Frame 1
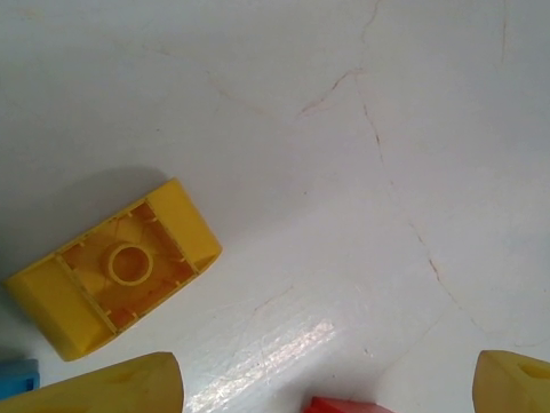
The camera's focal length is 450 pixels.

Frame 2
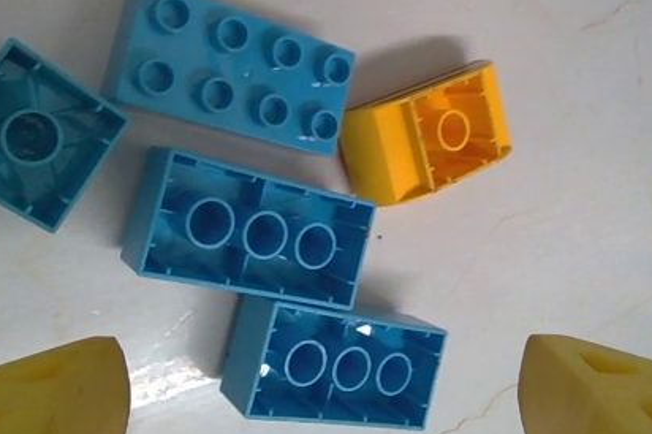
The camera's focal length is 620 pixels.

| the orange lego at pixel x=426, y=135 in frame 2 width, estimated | 1.3in. |
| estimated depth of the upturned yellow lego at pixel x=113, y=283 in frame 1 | 5.5in. |
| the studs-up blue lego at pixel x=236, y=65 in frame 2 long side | 2.6in. |
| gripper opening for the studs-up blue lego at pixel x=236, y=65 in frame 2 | 1.3in. |
